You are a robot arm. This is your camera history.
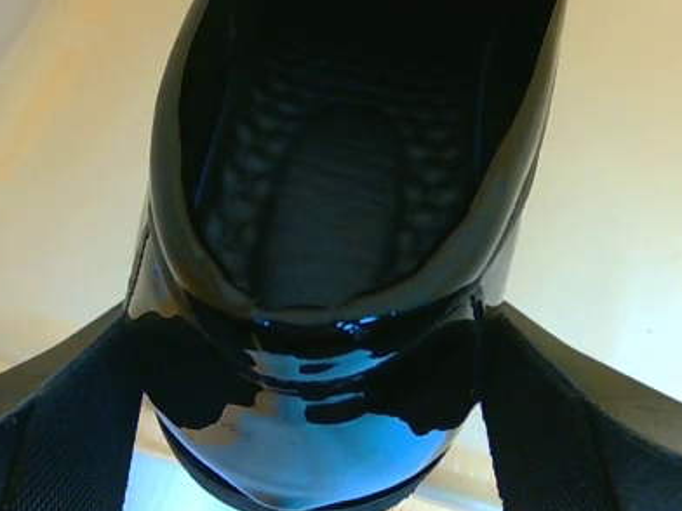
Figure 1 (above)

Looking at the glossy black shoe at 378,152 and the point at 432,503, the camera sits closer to the glossy black shoe at 378,152.
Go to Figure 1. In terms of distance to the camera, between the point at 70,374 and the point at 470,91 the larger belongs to the point at 470,91.
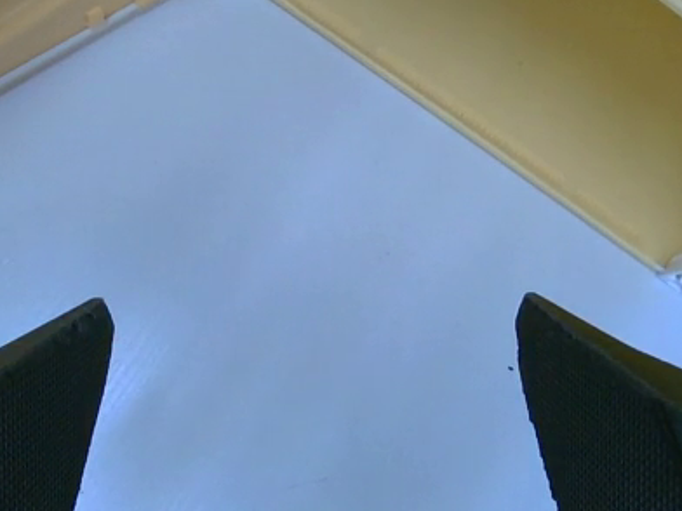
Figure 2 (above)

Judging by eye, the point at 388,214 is 39.1 centimetres from the camera.
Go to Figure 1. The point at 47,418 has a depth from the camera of 9.2 centimetres.
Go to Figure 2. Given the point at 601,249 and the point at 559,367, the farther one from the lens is the point at 601,249.
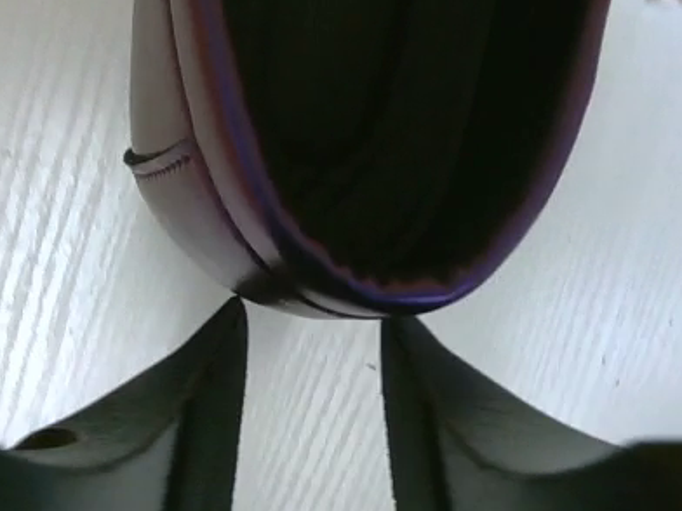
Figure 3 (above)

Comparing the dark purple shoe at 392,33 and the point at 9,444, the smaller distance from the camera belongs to the dark purple shoe at 392,33.
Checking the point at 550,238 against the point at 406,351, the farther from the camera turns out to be the point at 550,238.
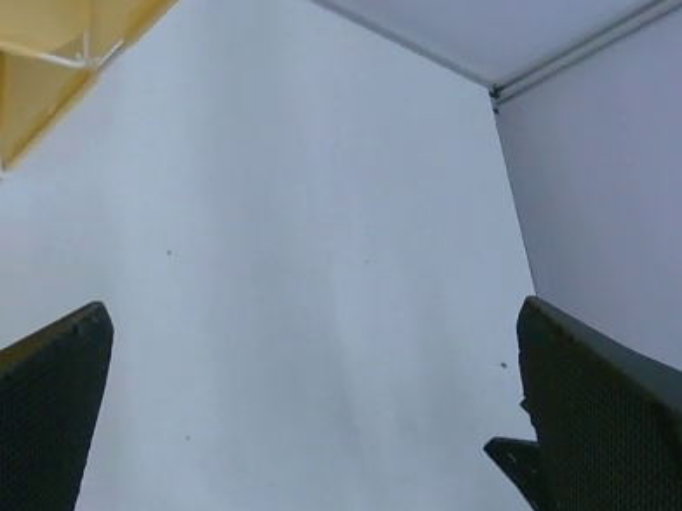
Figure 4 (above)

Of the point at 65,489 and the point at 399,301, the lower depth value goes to the point at 65,489.
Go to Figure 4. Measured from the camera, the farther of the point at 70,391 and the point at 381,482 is the point at 381,482.
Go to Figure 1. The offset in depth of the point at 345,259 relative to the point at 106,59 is -9.9 centimetres.
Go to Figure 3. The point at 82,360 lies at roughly 18.1 centimetres from the camera.
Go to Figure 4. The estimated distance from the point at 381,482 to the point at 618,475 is 56.5 centimetres.
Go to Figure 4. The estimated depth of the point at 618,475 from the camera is 10.1 centimetres.
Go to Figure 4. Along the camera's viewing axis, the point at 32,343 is 11.5 centimetres out.
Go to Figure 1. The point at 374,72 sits 13.3 centimetres from the camera.
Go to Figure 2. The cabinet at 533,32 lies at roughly 44.3 centimetres from the camera.
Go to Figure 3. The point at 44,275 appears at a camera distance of 17.5 centimetres.
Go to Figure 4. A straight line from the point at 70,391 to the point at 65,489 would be 1.7 centimetres long.
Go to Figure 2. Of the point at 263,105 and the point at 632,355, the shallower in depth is the point at 632,355.
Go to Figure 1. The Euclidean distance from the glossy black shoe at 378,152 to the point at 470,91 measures 2.4 centimetres.
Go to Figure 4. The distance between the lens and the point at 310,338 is 63.0 centimetres.
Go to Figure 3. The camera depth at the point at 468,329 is 20.6 centimetres.
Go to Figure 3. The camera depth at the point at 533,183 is 11.4 centimetres.
